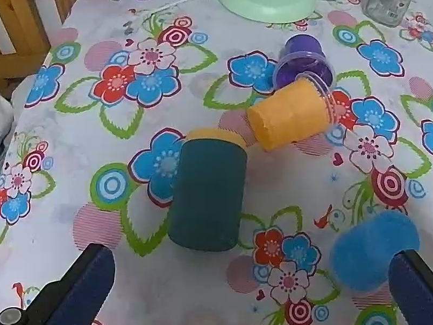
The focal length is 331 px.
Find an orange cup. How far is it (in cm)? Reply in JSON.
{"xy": [290, 113], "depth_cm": 35.0}
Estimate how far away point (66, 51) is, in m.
0.448
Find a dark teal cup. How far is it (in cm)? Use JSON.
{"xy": [208, 194], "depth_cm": 29.5}
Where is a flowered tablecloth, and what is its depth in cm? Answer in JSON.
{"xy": [193, 315], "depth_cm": 28.3}
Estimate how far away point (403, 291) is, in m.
0.096
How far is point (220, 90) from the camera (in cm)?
43.2
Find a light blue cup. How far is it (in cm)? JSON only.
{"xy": [373, 251], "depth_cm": 25.6}
